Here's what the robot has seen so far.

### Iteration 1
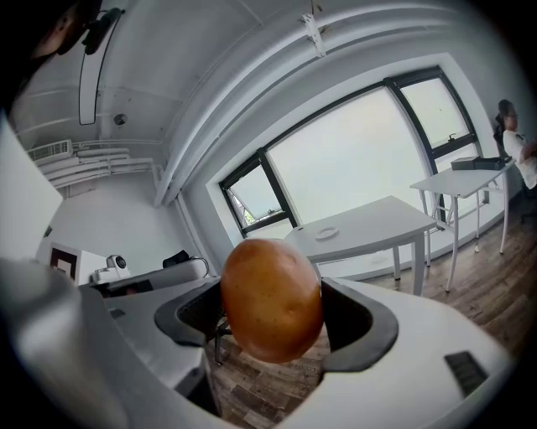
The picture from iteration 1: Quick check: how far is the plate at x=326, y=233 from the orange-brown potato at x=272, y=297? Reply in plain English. Approximately 762mm.

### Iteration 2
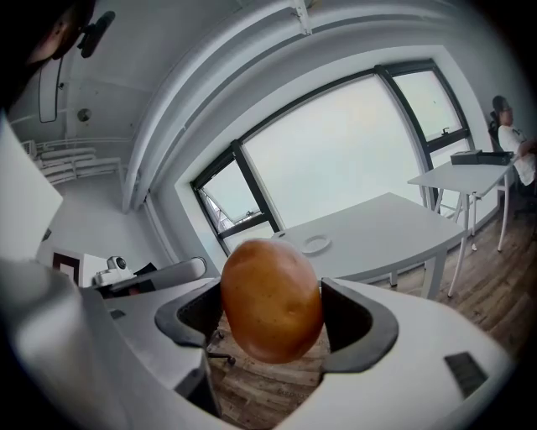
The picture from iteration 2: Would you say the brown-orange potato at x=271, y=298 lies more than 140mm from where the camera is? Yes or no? No.
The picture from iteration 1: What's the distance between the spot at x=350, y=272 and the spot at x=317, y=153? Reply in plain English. My estimate is 1351mm.
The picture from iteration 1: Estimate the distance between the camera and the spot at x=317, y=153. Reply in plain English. The camera is 1272mm from the spot at x=317, y=153.
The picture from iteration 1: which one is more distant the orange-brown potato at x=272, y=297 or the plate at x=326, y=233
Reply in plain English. The farther one is the plate.
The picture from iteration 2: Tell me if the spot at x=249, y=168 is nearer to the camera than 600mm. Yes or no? No.
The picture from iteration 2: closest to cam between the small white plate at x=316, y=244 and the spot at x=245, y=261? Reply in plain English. Going with the spot at x=245, y=261.
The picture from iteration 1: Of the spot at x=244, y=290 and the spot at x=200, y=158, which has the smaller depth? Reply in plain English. Going with the spot at x=244, y=290.
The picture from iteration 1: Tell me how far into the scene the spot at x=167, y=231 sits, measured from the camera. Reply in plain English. About 2022mm from the camera.
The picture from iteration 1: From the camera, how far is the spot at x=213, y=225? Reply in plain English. Maybe 1973mm.
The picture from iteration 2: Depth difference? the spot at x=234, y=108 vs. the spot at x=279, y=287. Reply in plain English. 802mm more distance.
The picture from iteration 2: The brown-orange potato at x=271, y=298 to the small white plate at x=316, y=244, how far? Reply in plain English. Best guess: 541mm.
